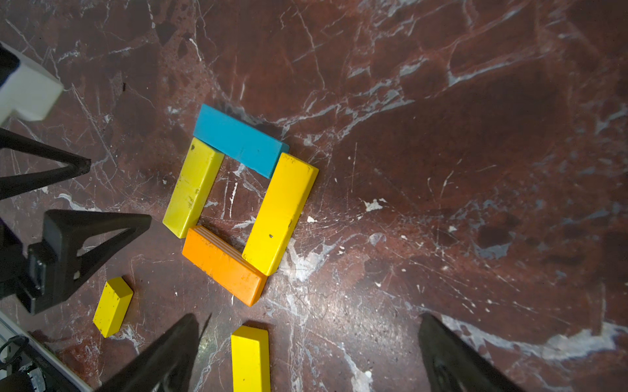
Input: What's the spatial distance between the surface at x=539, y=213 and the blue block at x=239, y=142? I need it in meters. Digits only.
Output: 0.209
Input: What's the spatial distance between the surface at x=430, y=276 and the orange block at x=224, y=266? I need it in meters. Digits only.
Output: 0.164
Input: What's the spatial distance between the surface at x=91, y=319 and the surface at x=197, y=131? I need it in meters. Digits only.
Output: 0.302
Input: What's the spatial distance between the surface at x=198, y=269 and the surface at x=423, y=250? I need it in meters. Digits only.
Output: 0.209
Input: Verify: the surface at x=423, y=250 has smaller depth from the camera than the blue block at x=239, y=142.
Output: Yes
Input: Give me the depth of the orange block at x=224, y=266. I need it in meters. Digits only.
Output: 0.197
